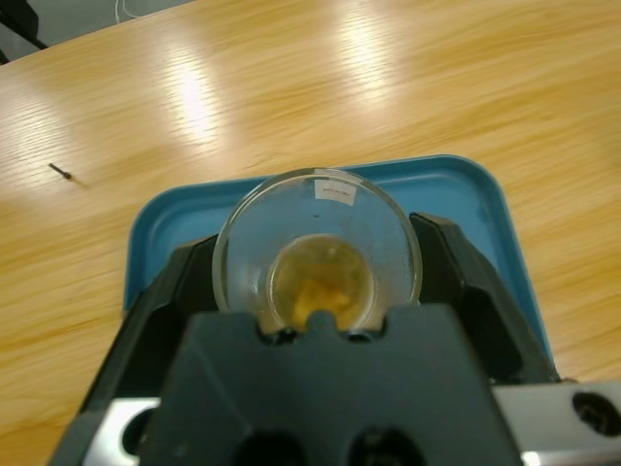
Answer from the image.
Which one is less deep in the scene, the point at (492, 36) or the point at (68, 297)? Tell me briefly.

The nearer one is the point at (68, 297).

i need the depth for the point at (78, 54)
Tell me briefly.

The camera is 9.9 in from the point at (78, 54).

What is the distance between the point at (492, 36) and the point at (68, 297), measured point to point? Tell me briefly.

14.7 in or so.

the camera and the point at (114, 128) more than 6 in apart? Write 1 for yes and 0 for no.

1

